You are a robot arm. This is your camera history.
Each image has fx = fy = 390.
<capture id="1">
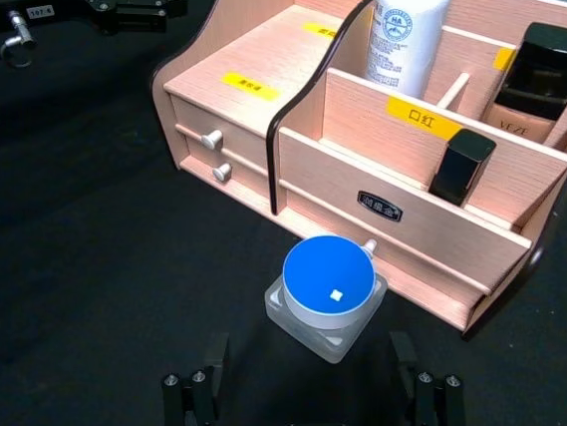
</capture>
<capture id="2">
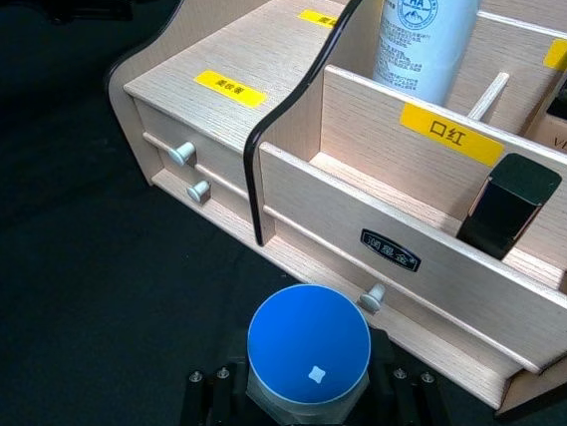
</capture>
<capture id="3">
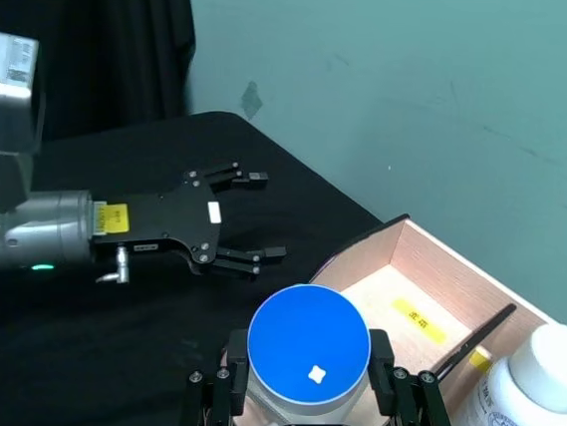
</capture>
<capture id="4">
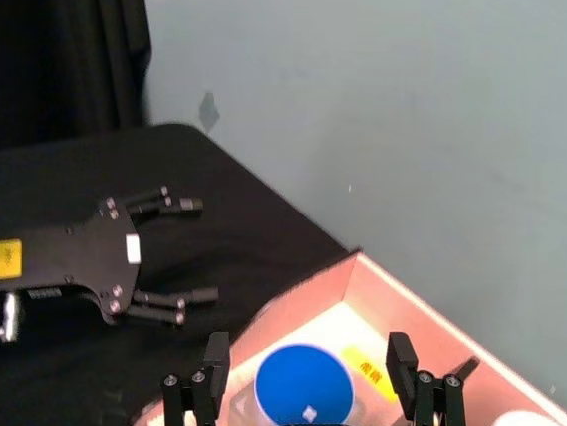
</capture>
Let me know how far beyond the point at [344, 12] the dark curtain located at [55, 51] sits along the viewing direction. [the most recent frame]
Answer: roughly 344 millimeters
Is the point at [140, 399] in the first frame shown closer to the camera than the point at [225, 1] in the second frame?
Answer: yes
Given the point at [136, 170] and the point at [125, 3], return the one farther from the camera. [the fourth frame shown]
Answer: the point at [125, 3]
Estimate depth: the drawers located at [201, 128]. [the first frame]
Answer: roughly 310 millimeters
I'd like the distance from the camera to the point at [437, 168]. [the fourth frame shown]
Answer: roughly 389 millimeters
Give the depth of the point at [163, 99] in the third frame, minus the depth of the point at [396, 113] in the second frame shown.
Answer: 698 millimeters
